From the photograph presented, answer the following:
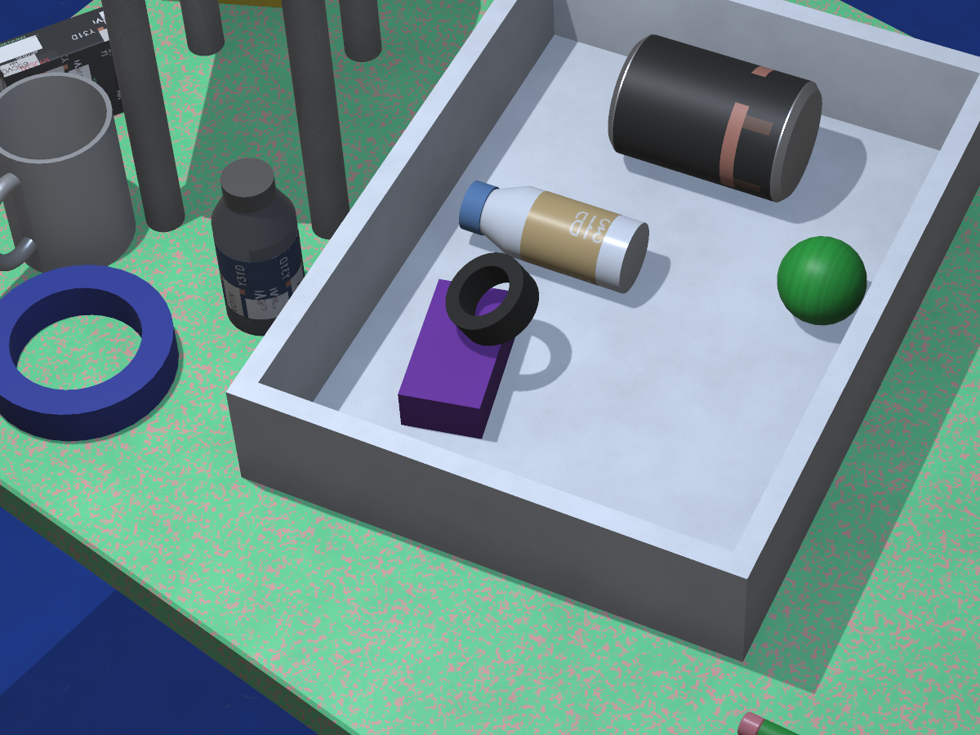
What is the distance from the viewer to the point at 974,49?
278.7 cm

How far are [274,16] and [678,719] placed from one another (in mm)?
584

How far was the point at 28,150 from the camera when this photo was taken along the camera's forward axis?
64.30 inches

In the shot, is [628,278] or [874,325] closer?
[874,325]

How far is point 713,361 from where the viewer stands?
156.2cm

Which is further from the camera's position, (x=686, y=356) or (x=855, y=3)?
(x=855, y=3)

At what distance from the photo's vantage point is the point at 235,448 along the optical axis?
1.540 metres

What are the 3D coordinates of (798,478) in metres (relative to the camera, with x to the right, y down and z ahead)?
(0.159, 0.057, 1.416)

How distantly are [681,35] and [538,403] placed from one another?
0.278 metres

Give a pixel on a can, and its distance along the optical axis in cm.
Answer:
(714, 118), 159.5 cm

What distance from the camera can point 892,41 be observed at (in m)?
1.618

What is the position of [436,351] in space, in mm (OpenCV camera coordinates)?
(-30, -9, 1539)

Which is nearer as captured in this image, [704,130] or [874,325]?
[874,325]

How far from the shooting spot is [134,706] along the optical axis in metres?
2.325

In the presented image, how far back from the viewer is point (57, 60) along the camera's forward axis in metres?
1.658

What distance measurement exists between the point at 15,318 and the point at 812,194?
0.475 meters

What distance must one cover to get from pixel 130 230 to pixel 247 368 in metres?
0.197

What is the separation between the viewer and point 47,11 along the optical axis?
2.879m
